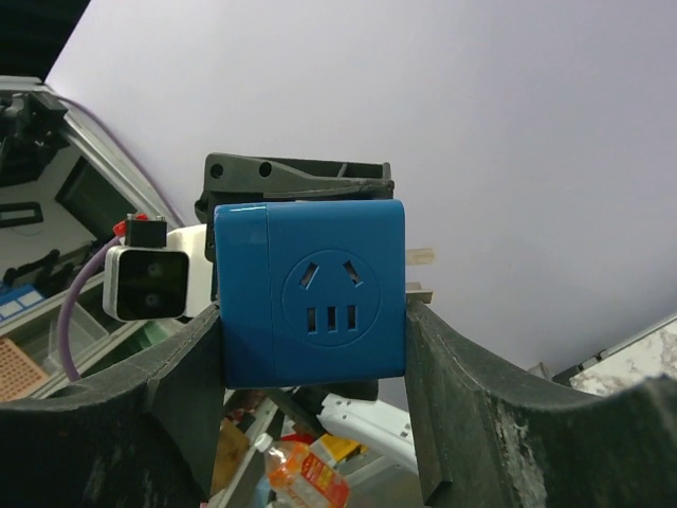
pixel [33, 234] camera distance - 2223 mm
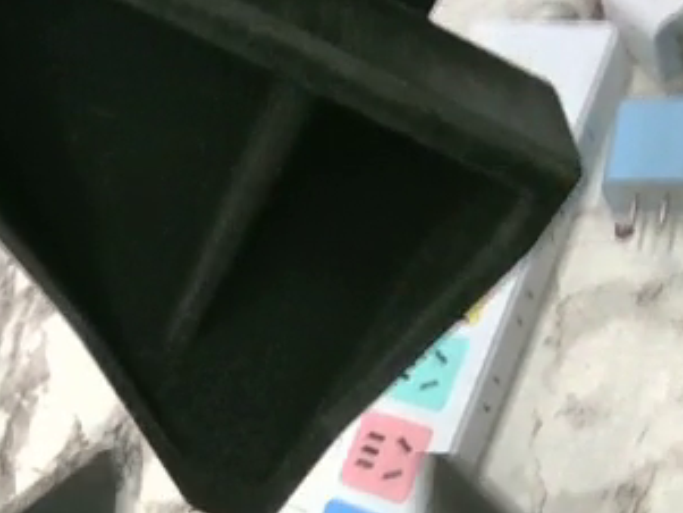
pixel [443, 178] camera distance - 91 mm
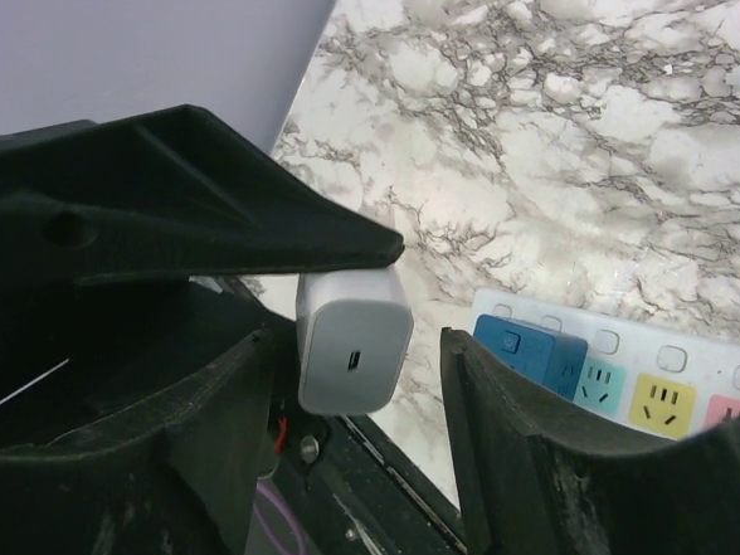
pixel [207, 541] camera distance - 90 mm
